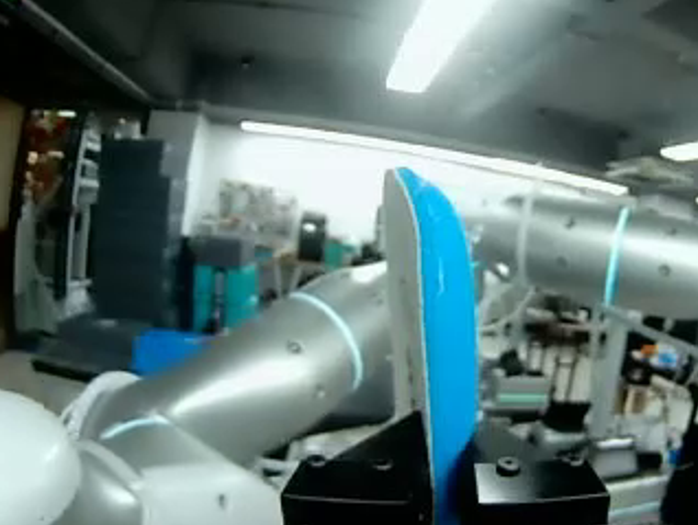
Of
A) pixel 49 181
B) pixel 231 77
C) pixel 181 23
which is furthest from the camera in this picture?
pixel 231 77

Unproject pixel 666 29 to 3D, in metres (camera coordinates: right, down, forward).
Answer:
(1.879, -1.462, 2.095)

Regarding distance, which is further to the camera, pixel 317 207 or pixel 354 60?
pixel 317 207

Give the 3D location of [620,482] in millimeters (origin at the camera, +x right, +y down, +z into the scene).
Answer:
(1152, 1004, 1638)

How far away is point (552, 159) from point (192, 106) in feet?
13.457

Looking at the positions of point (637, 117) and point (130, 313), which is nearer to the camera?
point (130, 313)

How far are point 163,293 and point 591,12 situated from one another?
2.663 metres

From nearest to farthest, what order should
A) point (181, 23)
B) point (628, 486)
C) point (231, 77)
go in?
point (628, 486)
point (181, 23)
point (231, 77)

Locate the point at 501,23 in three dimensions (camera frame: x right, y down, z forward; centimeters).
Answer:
(104.2, -175.1, 292.0)

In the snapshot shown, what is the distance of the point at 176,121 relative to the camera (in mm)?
4956

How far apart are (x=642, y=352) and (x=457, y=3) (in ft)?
6.673

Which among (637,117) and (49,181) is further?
(637,117)

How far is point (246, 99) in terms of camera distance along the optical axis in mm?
4780

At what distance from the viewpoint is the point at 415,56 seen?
8.927ft

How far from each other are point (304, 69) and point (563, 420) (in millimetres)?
4156

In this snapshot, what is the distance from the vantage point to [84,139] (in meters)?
3.323

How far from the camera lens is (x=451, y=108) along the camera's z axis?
4689mm

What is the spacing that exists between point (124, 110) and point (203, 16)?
1.651 metres

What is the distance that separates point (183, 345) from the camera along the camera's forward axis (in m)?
1.460

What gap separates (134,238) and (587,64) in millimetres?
3445

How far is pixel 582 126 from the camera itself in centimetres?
461.2

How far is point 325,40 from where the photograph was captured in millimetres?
3900

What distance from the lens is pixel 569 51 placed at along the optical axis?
300.8 centimetres
